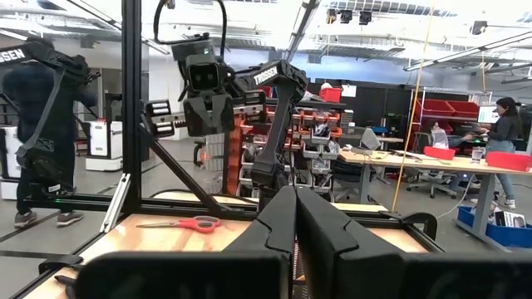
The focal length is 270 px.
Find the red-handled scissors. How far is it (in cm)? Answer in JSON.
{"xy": [204, 224], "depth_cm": 64.3}
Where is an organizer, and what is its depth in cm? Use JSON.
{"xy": [512, 237], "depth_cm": 239.0}
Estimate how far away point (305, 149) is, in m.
2.218
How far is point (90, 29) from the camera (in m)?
4.513
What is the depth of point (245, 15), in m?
4.056
